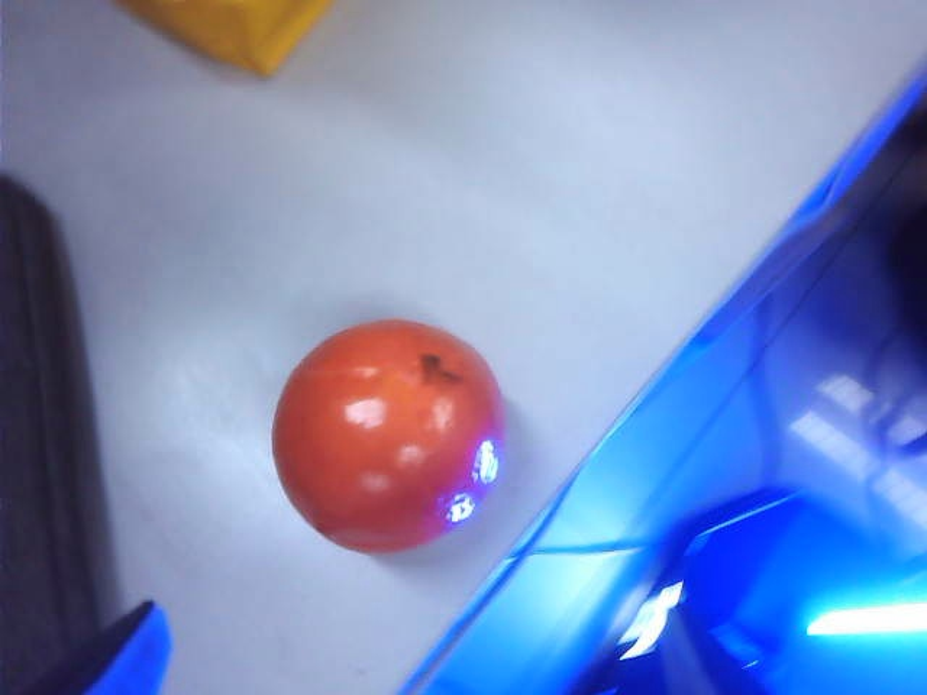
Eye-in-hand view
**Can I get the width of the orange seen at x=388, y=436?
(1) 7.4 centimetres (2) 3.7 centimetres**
(1)

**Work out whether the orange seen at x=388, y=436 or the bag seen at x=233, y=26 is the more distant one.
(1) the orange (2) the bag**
(2)

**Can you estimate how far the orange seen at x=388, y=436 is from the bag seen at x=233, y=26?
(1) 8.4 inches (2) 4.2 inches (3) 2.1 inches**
(1)

